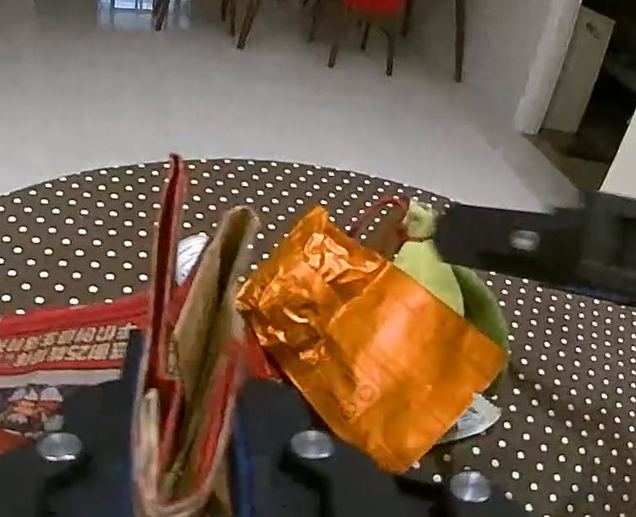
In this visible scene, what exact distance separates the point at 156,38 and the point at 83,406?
2759mm

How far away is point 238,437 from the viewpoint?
3.32 inches

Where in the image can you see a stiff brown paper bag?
(205, 327)

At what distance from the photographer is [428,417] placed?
0.555 feet

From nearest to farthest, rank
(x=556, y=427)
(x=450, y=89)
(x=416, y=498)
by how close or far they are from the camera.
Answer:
(x=416, y=498) < (x=556, y=427) < (x=450, y=89)

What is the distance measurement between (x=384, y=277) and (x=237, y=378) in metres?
0.099

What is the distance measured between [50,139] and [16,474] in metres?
1.729

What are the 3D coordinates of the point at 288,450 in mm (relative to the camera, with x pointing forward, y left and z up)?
(80, 3, -31)

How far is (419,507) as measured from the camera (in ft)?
0.248

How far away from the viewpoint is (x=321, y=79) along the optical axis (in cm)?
248.1

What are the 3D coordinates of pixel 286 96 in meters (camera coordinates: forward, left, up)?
(2.210, 0.122, 0.703)

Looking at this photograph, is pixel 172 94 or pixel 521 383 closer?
pixel 521 383

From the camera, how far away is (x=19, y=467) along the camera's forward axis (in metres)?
0.065

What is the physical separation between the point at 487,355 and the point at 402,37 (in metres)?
3.746

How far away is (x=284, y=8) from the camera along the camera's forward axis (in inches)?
134.60

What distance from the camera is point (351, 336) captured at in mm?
180

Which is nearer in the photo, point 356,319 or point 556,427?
point 356,319

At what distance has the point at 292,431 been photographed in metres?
0.088
